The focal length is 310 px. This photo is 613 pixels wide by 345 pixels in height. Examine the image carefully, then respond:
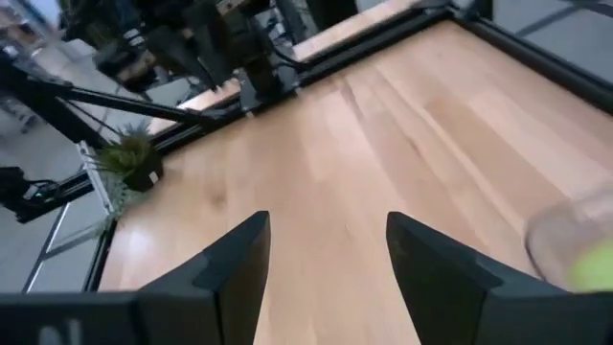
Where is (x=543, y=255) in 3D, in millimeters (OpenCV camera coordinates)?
(213, 74, 280)

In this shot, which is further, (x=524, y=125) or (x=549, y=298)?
(x=524, y=125)

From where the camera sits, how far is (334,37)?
0.684 metres

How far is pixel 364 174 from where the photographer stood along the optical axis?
1.378 feet

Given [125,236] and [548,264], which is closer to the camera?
[548,264]

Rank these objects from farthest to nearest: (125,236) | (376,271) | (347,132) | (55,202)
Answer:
(55,202), (125,236), (347,132), (376,271)

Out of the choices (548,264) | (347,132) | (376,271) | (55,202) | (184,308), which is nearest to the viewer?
(184,308)

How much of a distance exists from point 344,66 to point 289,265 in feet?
1.294

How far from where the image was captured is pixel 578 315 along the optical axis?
0.042 metres

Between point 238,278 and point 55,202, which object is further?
point 55,202

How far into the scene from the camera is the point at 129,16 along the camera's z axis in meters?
0.325

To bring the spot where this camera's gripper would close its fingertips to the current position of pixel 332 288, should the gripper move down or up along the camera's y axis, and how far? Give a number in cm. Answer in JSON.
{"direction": "down", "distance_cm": 10.8}

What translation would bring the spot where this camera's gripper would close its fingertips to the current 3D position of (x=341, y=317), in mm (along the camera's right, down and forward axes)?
(24, 129, 210)

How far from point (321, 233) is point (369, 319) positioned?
11.8cm

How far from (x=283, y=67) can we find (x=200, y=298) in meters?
0.609

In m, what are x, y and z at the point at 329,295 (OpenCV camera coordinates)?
(0.023, 0.133, 0.339)

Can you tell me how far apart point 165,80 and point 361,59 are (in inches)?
14.76

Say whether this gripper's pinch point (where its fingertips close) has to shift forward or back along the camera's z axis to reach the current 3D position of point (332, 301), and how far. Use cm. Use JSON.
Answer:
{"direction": "forward", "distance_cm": 22.4}

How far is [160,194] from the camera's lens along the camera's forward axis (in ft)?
1.939

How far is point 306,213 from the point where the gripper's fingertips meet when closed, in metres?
0.314

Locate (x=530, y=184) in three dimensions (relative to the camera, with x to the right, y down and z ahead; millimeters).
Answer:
(232, 12, 323)

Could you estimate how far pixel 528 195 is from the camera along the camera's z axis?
0.317m

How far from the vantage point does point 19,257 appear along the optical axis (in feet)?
6.038

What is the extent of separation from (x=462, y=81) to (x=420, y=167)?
0.161m

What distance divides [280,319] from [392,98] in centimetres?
35.5

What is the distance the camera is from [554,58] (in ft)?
1.290

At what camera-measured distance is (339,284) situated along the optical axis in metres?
0.342
